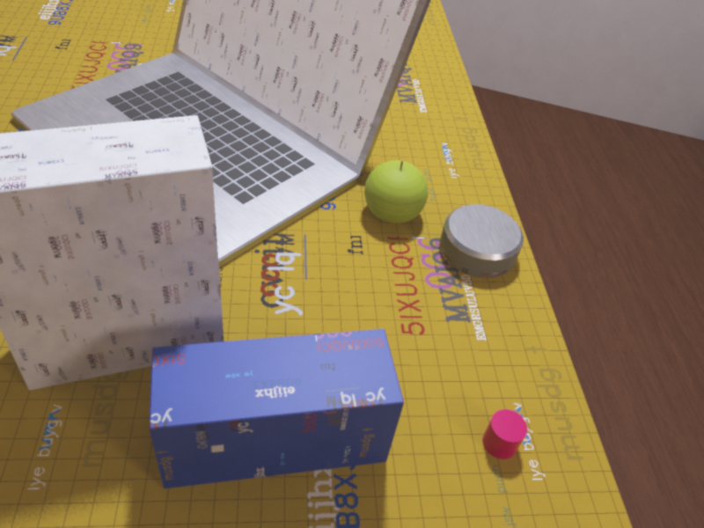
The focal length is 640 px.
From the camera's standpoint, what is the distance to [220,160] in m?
0.751

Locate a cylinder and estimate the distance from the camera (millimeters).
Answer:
[504, 434], 518 millimeters

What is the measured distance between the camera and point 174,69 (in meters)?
0.877

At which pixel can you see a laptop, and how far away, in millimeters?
[263, 100], 823 millimeters

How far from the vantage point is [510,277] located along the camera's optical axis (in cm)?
68.3

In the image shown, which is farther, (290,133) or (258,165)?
(290,133)

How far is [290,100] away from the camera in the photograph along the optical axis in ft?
2.612

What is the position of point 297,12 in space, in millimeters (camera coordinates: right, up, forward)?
(-64, 298, 762)

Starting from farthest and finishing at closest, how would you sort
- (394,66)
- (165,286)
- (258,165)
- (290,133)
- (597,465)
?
(290,133)
(258,165)
(394,66)
(597,465)
(165,286)

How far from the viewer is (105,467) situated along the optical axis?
0.495m

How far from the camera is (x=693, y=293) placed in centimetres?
202.0

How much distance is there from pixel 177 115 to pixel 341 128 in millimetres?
211

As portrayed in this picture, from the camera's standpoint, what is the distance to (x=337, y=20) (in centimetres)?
73.1

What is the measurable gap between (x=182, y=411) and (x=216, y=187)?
1.119ft

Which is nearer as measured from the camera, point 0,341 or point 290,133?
point 0,341

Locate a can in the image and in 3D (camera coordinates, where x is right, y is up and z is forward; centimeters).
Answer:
[480,240], at (13.4, 2.4, 66.7)

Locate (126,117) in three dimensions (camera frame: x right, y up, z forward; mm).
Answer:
(-278, 180, 790)

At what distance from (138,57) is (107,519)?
26.16 inches

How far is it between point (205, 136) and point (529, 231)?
156.9 centimetres

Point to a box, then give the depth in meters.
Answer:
[272,406], 0.444 meters

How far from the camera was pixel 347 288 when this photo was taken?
64.9 cm
